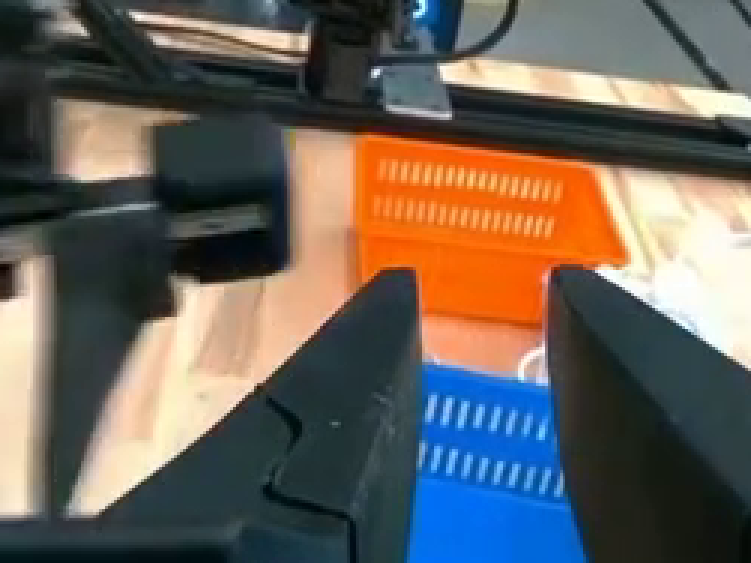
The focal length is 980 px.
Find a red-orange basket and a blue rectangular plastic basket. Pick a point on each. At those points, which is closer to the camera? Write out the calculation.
Red-orange basket: pixel (513, 205), depth: about 62.9 cm
Blue rectangular plastic basket: pixel (471, 510), depth: about 42.5 cm
Compare the depths: 42.5 < 62.9
Closer to the camera: blue rectangular plastic basket
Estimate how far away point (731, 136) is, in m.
0.824
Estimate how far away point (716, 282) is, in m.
0.631
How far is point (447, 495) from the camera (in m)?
0.429
